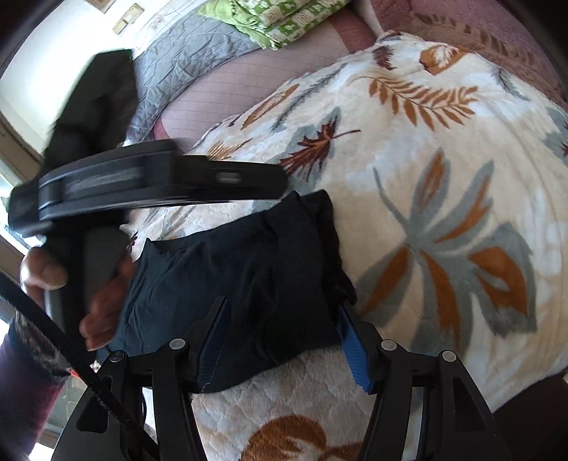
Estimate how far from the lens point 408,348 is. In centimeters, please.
~9.3 cm.
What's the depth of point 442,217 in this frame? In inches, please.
~4.3 in.
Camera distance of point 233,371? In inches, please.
~5.3 in.
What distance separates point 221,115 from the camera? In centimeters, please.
~56.7 cm.
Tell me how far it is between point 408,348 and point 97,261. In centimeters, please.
~18.2 cm.
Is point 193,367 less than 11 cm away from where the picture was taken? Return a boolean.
True
